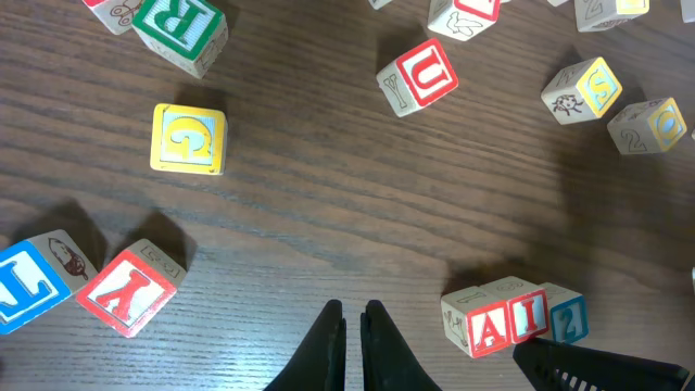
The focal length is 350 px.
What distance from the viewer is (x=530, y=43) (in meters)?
0.247

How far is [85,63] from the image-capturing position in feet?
0.569

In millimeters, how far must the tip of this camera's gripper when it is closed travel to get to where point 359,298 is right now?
129

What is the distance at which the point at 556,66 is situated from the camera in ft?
0.836

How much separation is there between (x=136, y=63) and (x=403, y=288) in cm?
19.9

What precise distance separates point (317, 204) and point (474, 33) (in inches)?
5.67

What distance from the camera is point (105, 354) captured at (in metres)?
0.182

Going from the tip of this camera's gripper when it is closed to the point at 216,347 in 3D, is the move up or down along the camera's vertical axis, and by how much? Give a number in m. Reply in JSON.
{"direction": "down", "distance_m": 0.052}

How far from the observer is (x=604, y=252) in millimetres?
277

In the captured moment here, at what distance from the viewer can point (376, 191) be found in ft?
0.722

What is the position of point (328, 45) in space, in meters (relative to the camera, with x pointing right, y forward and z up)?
(-0.013, 0.207, 0.089)

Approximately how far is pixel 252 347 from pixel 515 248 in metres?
0.188

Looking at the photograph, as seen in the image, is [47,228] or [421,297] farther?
[421,297]

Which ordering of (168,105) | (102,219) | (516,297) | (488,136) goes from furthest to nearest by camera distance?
1. (488,136)
2. (516,297)
3. (102,219)
4. (168,105)

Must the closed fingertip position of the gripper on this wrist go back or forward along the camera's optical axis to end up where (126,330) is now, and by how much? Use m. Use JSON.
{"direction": "forward", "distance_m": 0.062}

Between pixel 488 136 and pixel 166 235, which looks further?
pixel 488 136

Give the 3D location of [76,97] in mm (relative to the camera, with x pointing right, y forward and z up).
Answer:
(-136, 173, 49)

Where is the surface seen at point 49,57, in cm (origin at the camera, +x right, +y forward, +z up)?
(-14.6, 16.9, 6.7)

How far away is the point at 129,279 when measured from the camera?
0.157m

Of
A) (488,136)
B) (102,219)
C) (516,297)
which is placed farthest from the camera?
(488,136)

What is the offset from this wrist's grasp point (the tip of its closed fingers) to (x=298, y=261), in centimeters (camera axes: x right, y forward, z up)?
(-3.0, 11.3, -0.5)

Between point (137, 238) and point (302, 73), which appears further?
point (302, 73)

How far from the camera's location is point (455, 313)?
0.717 ft

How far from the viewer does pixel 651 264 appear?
292 millimetres

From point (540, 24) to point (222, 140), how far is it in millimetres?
233

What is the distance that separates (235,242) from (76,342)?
92 millimetres

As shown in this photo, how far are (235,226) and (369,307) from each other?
0.130 meters
